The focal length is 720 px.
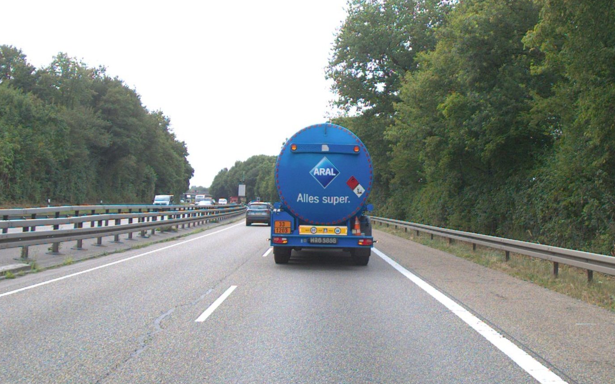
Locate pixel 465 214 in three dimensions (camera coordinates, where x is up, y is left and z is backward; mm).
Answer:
(-1118, -8070, -36354)

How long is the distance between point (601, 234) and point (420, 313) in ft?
39.0

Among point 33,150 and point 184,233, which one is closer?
point 184,233

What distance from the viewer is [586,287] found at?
13.2m

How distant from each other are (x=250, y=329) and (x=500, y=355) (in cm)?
300

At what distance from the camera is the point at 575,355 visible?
7238 millimetres

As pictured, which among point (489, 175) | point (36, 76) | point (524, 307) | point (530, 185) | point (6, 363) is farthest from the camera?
point (36, 76)

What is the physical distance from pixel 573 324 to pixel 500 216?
22.7 meters

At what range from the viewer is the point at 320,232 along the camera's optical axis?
645 inches

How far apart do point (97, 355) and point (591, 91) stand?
14608 millimetres

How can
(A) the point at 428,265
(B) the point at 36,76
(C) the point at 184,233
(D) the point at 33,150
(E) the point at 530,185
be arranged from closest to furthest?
(A) the point at 428,265 < (E) the point at 530,185 < (C) the point at 184,233 < (D) the point at 33,150 < (B) the point at 36,76

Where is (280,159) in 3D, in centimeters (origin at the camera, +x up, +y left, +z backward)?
(72, 62, -1686)

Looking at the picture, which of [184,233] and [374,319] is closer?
[374,319]

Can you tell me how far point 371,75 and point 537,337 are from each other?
55.7 metres

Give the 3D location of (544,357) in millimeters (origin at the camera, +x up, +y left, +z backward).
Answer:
(-1600, -2411, -7196)

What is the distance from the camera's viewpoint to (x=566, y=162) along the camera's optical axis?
2214 centimetres

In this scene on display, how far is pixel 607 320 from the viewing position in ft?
31.7

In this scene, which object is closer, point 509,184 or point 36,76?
point 509,184

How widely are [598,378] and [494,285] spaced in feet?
27.1

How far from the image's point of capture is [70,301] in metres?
11.3

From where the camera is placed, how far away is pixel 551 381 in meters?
6.17

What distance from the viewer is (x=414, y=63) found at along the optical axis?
5091 cm

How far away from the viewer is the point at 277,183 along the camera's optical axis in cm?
1682
